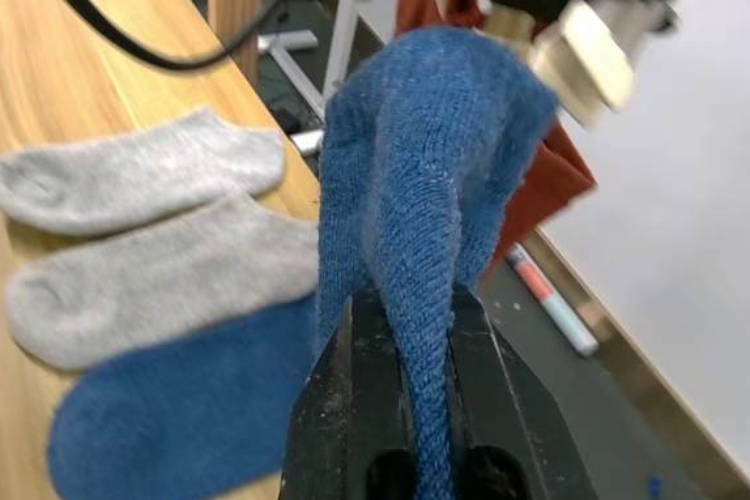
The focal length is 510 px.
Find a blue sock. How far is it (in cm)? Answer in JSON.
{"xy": [178, 422], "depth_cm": 25.3}
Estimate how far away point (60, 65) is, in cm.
41.4
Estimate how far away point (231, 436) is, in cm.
25.7
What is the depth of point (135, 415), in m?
0.25
